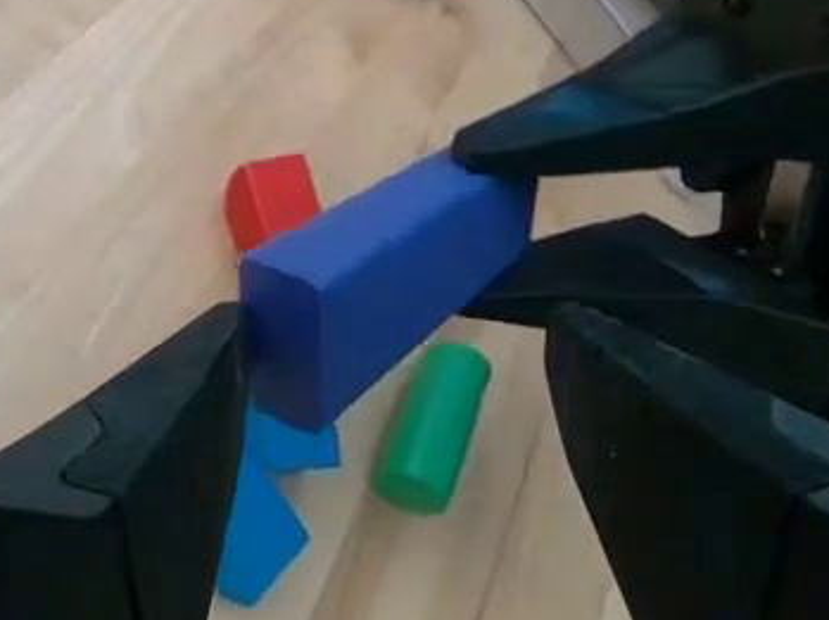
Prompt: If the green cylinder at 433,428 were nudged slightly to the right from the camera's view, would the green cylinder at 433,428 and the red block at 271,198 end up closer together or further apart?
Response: further apart

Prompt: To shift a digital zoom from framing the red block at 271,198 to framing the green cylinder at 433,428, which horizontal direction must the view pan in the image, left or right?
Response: right

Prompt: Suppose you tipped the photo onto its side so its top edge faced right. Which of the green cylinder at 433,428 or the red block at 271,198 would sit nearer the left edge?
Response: the green cylinder

